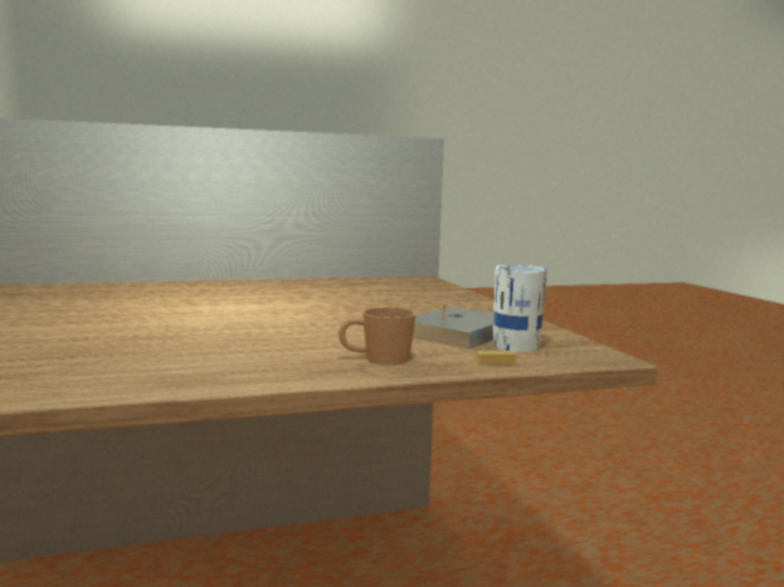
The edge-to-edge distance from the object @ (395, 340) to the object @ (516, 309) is 157 millimetres.
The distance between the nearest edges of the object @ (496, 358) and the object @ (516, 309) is 63 millimetres.
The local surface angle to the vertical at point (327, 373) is 90 deg.
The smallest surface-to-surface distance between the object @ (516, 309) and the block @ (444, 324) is 9 millimetres.
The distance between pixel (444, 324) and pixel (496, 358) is 152 millimetres.
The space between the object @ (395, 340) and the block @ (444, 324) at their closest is 100 millimetres.
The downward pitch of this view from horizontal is 10 deg.
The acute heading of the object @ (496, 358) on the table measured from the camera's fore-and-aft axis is 82 deg.
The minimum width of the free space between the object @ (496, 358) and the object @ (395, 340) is 99 millimetres.
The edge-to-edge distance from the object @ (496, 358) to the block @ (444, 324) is 76 millimetres.
